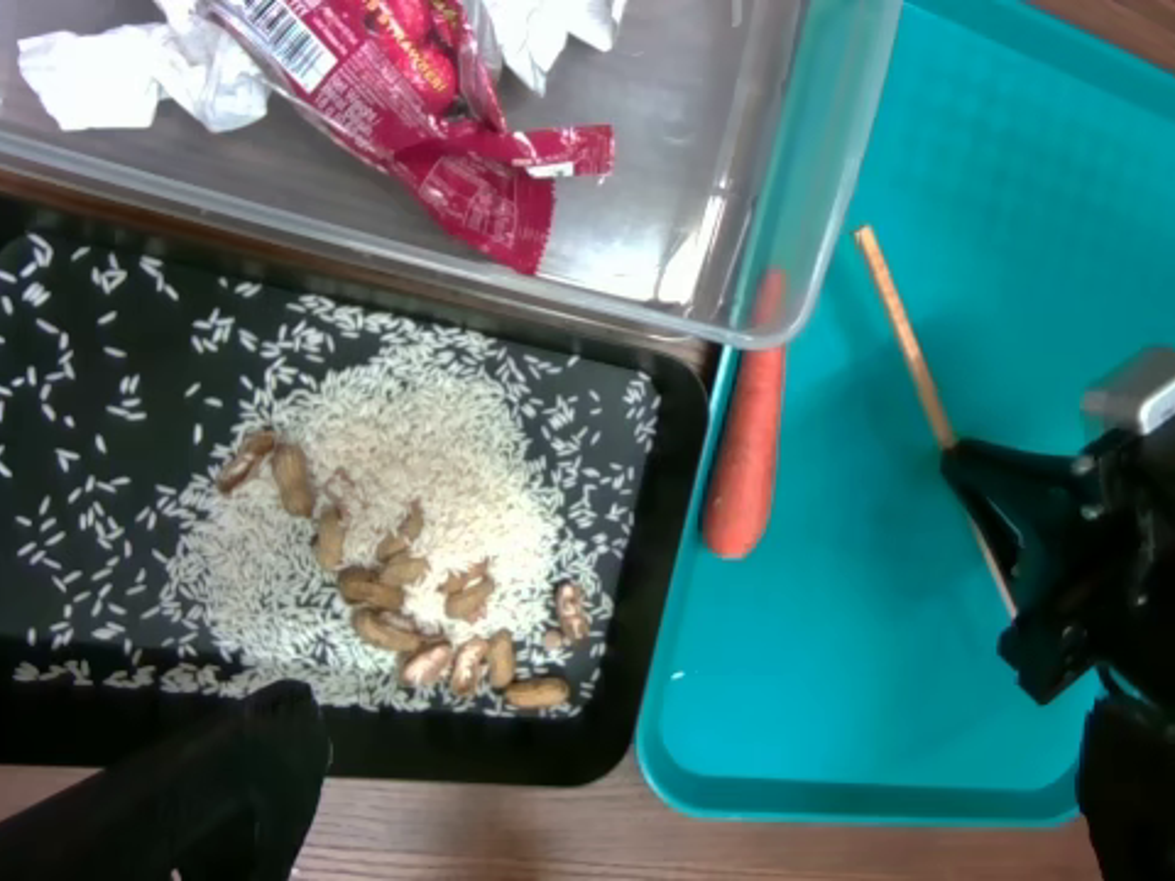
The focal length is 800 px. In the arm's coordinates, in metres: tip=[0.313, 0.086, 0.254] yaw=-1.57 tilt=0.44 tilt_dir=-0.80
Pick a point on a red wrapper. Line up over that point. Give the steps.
Red wrapper: pixel (449, 123)
Going straight down, the gripper lands at: (507, 433)
Gap right in the image ≈ -0.020 m
Gap up in the image ≈ 0.116 m
Image right, in the arm's axes = (cos(yaw), sin(yaw)) = (cos(-1.57), sin(-1.57)) = (0.001, -1.000)
Image up, in the arm's axes = (-sin(yaw), cos(yaw)) = (1.000, 0.001)
Move = gap right · image right + gap up · image up = -0.020 · (0.001, -1.000) + 0.116 · (1.000, 0.001) = (0.116, 0.020) m
New position = tip + move = (0.313, 0.086) + (0.116, 0.020) = (0.429, 0.106) m
Distance to move = √(0.116² + 0.020²) = 0.118 m
Lined up before moving (within 0.02 m)? 0.118 ≥ 0.02, so no
